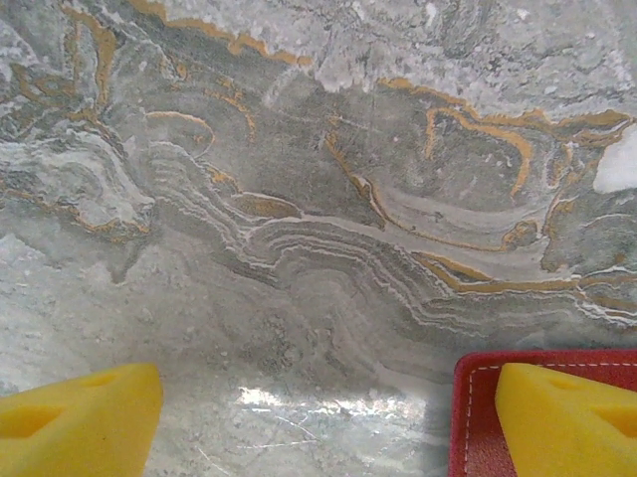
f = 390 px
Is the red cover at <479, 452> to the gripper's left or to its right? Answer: From what I can see, right.
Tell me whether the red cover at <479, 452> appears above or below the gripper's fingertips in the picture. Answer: The red cover at <479, 452> appears below the gripper's fingertips in the picture.
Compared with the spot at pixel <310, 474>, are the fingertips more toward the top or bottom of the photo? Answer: The fingertips are nearer the top of the photo than the spot at pixel <310, 474>.
